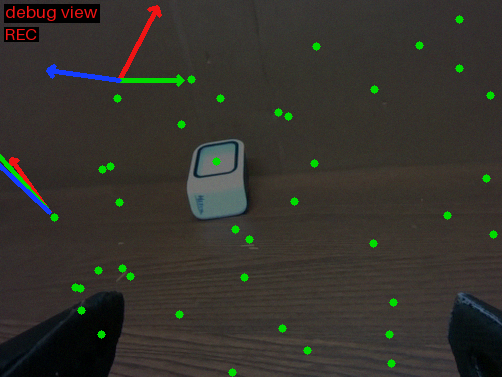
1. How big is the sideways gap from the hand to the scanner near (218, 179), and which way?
10.4 cm to the left to line up with the scanner near (218, 179).
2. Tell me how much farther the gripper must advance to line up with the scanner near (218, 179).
40.8 cm ahead.
